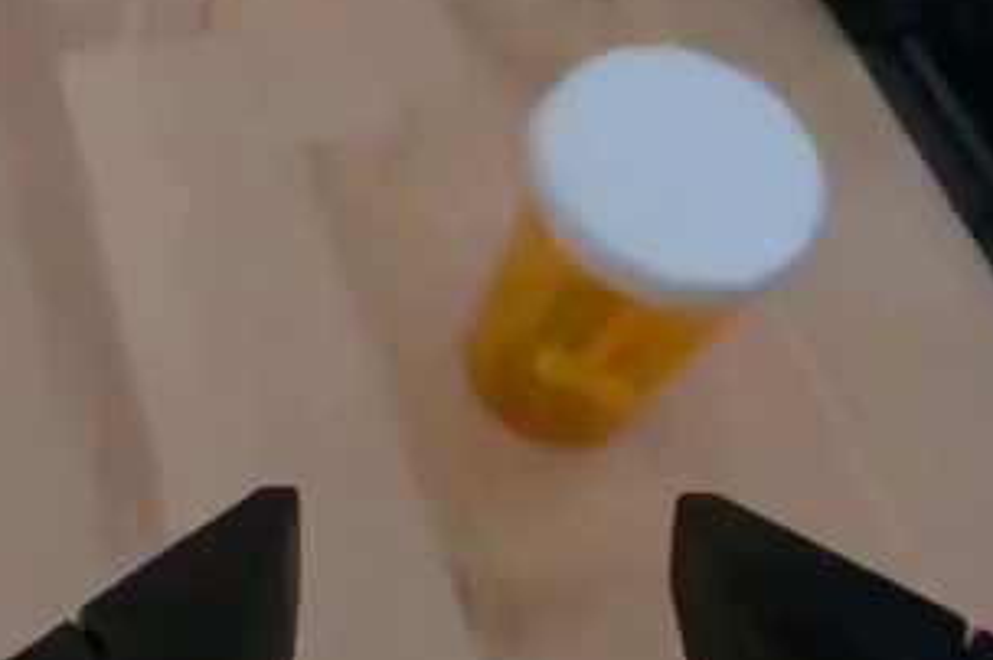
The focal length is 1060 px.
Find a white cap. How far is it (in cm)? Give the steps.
Pixel: (677, 181)
Endpoints: (556, 86), (791, 263)
Size in pixels = √((791 - 556)² + (263 - 86)²) = 294 px
Actual size ≈ 4.4 cm
Distance = focal length × actual size / size in pixels = 1060 × 4.4 / 294 = 15.9 cm
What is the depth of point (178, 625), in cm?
7.5
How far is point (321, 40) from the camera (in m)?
0.247
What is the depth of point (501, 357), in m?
0.193
